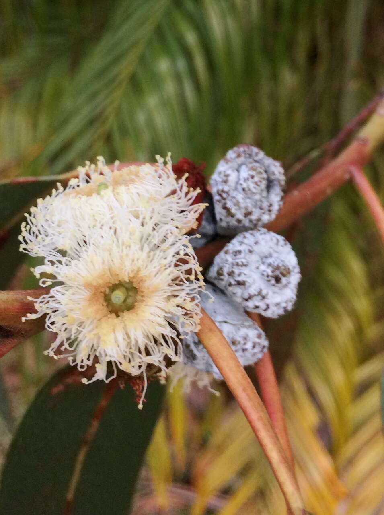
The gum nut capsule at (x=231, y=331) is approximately 2.0 centimeters in width.
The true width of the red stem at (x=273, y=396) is 0.5 centimeters.
